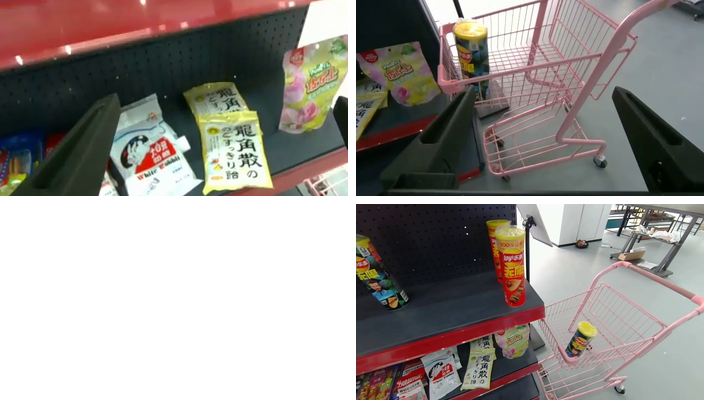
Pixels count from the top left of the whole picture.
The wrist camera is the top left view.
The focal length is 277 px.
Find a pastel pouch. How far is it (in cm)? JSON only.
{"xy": [316, 83], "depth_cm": 54.6}
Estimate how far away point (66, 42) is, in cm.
18.8
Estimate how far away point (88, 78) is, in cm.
56.6
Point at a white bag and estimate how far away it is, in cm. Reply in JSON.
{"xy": [150, 163], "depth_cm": 51.9}
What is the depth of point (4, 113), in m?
0.543
